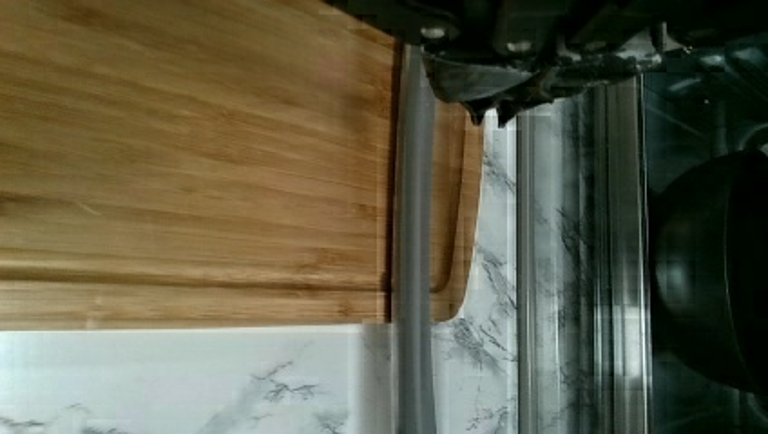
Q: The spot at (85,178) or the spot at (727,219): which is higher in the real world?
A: The spot at (727,219).
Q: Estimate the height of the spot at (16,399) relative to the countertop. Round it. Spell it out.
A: Zero centimetres.
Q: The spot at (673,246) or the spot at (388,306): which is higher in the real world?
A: The spot at (673,246).
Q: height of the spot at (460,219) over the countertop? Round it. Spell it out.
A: Two centimetres.
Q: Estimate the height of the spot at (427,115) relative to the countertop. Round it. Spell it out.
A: Three centimetres.
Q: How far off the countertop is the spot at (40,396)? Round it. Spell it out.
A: Zero centimetres.
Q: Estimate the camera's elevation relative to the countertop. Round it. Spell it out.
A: Twenty-two centimetres.
